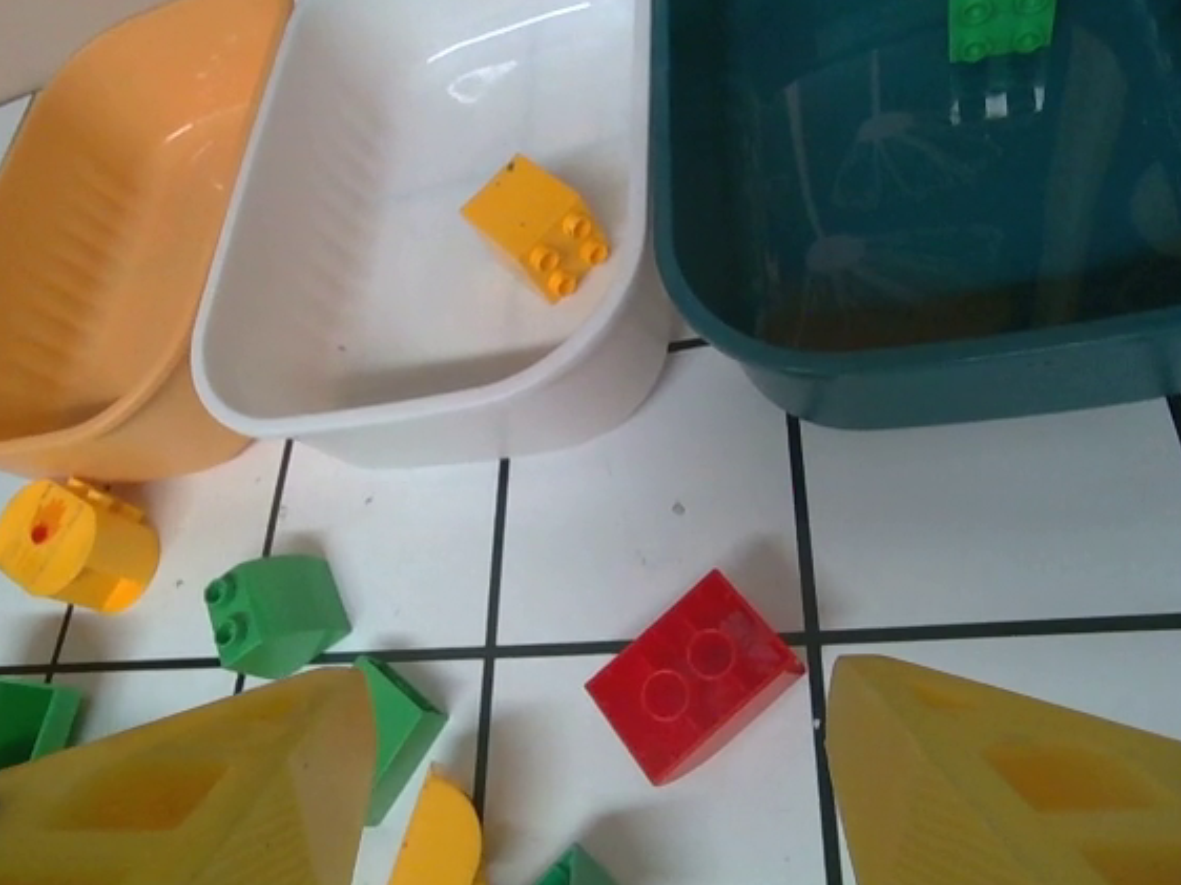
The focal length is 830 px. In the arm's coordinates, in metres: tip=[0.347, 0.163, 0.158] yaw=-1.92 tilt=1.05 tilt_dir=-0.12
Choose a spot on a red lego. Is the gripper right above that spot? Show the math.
Red lego: at (688, 686)
Going straight down, the gripper lands at: (812, 813)
Offset right in the picture ≈ -0.023 m
Offset up in the picture ≈ 0.029 m
Picture right, in the arm's axes = (cos(yaw), sin(yaw)) = (cos(-1.92), sin(-1.92)) = (-0.342, -0.940)
Picture up, in the arm's axes = (-sin(yaw), cos(yaw)) = (0.940, -0.342)
Move = offset right · picture right + offset up · picture up = -0.023 · (-0.342, -0.940) + 0.029 · (0.940, -0.342) = (0.035, 0.012) m
Target = tip + move = (0.347, 0.163) + (0.035, 0.012) = (0.382, 0.175) m
Distance to move = √(0.035² + 0.012²) = 0.037 m
Lined up (within 0.02 m)? 0.037 ≥ 0.02, so no
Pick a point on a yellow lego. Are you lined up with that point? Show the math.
Yellow lego: at (532, 215)
Going straight down, the gripper lands at: (812, 813)
Offset right in the picture ≈ -0.061 m
Offset up in the picture ≈ 0.188 m
Picture right, in the arm's axes = (cos(yaw), sin(yaw)) = (cos(-1.92), sin(-1.92)) = (-0.342, -0.940)
Picture up, in the arm's axes = (-sin(yaw), cos(yaw)) = (0.940, -0.342)
Move = offset right · picture right + offset up · picture up = -0.061 · (-0.342, -0.940) + 0.188 · (0.940, -0.342) = (0.198, -0.007) m
Target = tip + move = (0.347, 0.163) + (0.198, -0.007) = (0.545, 0.156) m
Distance to move = √(0.198² + (-0.007)²) = 0.198 m
Lined up (within 0.02 m)? 0.198 ≥ 0.02, so no
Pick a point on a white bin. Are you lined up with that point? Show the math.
White bin: at (364, 331)
Going straight down, the gripper lands at: (812, 813)
Offset right in the picture ≈ -0.152 m
Offset up in the picture ≈ 0.184 m
Picture right, in the arm's axes = (cos(yaw), sin(yaw)) = (cos(-1.92), sin(-1.92)) = (-0.342, -0.940)
Picture up, in the arm's axes = (-sin(yaw), cos(yaw)) = (0.940, -0.342)
Move = offset right · picture right + offset up · picture up = -0.152 · (-0.342, -0.940) + 0.184 · (0.940, -0.342) = (0.225, 0.080) m
Target = tip + move = (0.347, 0.163) + (0.225, 0.080) = (0.572, 0.243) m
Distance to move = √(0.225² + 0.080²) = 0.239 m
Lined up (within 0.02 m)? 0.239 ≥ 0.02, so no
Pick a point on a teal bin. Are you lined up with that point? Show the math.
Teal bin: at (917, 236)
Going straight down, the gripper lands at: (812, 813)
Offset right in the picture ≈ 0.059 m
Offset up in the picture ≈ 0.162 m
Picture right, in the arm's axes = (cos(yaw), sin(yaw)) = (cos(-1.92), sin(-1.92)) = (-0.342, -0.940)
Picture up, in the arm's axes = (-sin(yaw), cos(yaw)) = (0.940, -0.342)
Move = offset right · picture right + offset up · picture up = 0.059 · (-0.342, -0.940) + 0.162 · (0.940, -0.342) = (0.132, -0.111) m
Target = tip + move = (0.347, 0.163) + (0.132, -0.111) = (0.479, 0.052) m
Distance to move = √(0.132² + (-0.111)²) = 0.172 m
Lined up (within 0.02 m)? 0.172 ≥ 0.02, so no
